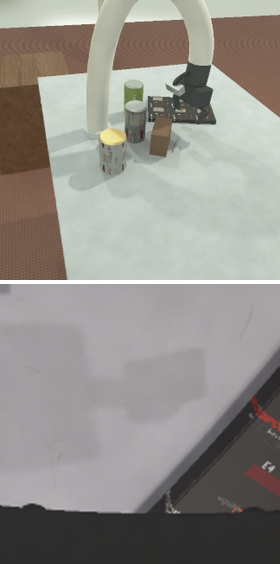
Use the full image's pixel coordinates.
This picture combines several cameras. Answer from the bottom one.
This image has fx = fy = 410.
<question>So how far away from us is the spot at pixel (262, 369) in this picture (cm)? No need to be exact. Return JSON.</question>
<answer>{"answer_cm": 17}</answer>
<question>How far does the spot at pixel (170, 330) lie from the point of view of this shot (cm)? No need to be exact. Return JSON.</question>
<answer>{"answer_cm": 16}</answer>
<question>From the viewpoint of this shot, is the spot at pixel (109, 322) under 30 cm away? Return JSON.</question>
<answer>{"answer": true}</answer>
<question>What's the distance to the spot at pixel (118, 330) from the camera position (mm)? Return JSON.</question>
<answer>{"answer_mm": 161}</answer>
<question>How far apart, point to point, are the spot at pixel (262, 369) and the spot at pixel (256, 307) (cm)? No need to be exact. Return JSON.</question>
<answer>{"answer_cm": 3}</answer>
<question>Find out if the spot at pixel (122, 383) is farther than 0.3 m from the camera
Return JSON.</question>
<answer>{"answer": false}</answer>
